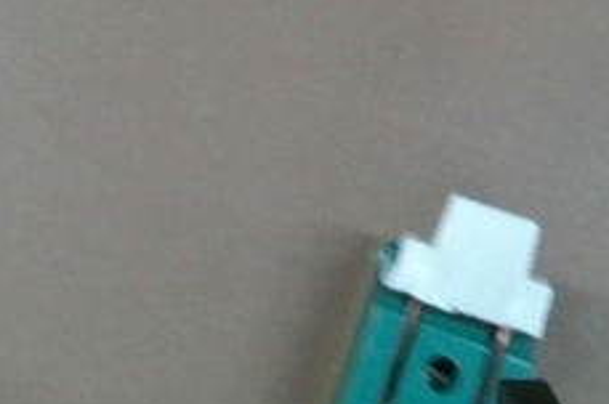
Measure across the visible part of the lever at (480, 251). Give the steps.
Real size: about 2.6 cm
Opposite edges: (460, 312), (494, 209)
Size in pixels = sqrt((494 - 460)^2 + (312 - 209)^2) = 108 px
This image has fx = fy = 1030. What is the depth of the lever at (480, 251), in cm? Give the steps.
Distance from the camera = focal length * real size / size in pixels = 1030 * 2.6 / 108 = 24.8 cm
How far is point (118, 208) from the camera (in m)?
0.307
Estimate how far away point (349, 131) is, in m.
0.312
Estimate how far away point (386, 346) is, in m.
0.250
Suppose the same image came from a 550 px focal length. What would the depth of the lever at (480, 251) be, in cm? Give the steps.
Distance from the camera = focal length * real size / size in pixels = 550 * 2.6 / 108 = 13.2 cm
